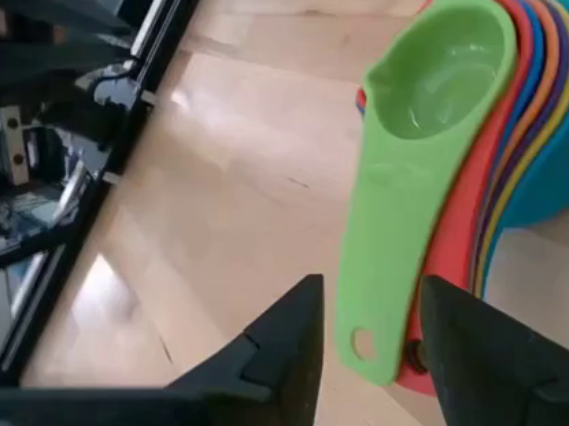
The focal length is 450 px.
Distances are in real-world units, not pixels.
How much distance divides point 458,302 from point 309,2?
1.110ft

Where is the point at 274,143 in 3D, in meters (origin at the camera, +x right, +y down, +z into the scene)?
(-0.006, -0.052, 0.334)

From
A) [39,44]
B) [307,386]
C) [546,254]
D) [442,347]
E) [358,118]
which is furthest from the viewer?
[358,118]

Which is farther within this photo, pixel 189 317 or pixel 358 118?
pixel 189 317

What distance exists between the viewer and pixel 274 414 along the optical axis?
0.041 meters

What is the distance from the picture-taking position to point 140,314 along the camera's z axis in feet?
1.353

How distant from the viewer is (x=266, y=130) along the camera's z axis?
0.348 metres

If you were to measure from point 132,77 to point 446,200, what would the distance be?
540 mm

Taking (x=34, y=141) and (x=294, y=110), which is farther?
(x=294, y=110)

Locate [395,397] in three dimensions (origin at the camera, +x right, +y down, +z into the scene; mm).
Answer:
(50, 83, 195)

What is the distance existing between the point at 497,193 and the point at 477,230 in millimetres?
13

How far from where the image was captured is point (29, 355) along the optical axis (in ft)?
1.999

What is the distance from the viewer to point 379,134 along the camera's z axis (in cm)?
14.7

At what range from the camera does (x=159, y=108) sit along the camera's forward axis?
0.545 meters

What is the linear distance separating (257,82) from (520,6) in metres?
0.277

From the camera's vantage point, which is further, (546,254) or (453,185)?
(546,254)

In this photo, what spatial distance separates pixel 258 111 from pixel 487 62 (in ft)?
0.810

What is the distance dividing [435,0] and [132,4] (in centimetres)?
235.1

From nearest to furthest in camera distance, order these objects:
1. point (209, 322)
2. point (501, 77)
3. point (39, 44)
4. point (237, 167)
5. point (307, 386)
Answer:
point (307, 386) < point (501, 77) < point (39, 44) < point (209, 322) < point (237, 167)

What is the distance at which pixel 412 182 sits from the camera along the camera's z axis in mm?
131

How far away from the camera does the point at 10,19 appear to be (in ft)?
0.746

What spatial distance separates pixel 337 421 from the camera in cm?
21.4

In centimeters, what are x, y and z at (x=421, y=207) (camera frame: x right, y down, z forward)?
(4.0, -0.2, 12.7)
